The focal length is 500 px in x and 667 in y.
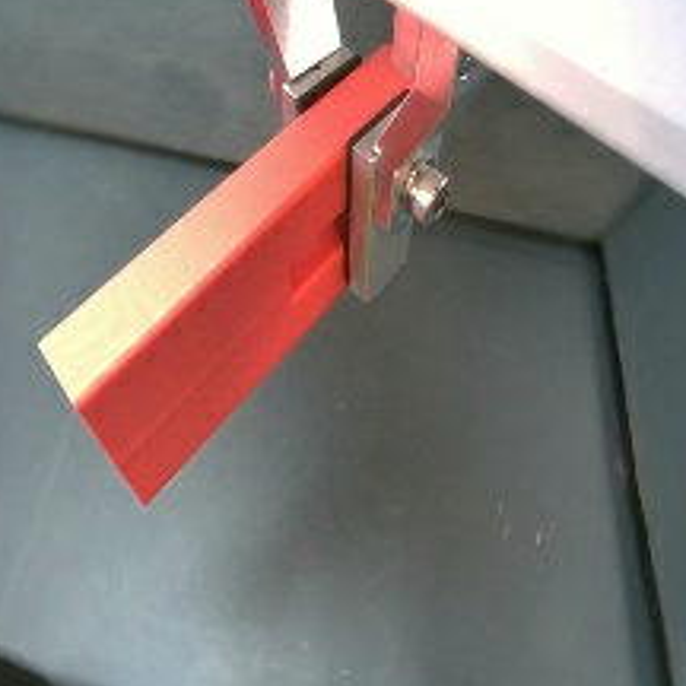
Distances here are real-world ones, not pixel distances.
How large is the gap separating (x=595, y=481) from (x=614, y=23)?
198 mm

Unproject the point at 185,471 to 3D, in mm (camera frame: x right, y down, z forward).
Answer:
(-68, 42, 212)

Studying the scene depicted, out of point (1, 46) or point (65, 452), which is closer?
point (65, 452)

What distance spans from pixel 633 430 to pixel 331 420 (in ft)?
0.44

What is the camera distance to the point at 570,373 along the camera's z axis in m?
0.25

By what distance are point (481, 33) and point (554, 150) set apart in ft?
0.73

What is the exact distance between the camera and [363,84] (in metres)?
0.13

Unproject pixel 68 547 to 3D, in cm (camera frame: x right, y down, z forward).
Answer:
(-11.0, 6.2, 19.4)

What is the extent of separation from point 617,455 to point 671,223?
9.6cm

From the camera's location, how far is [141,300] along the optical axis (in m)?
0.10

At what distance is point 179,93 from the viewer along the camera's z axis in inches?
11.01

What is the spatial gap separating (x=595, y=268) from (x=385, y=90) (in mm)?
204

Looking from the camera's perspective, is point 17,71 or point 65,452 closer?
point 65,452

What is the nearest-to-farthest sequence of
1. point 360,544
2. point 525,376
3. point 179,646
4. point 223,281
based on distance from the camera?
point 223,281 → point 179,646 → point 360,544 → point 525,376

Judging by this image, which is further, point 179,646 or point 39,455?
point 39,455

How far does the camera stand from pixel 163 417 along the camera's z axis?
0.358ft

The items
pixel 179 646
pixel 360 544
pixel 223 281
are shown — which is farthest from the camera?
pixel 360 544

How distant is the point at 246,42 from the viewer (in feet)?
0.89

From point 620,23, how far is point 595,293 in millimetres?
236

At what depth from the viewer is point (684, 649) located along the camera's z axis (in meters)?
0.18

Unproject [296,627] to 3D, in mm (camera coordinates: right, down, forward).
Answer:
(-18, 82, 189)

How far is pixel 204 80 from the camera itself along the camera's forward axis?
277mm

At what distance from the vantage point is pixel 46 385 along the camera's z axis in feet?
0.73
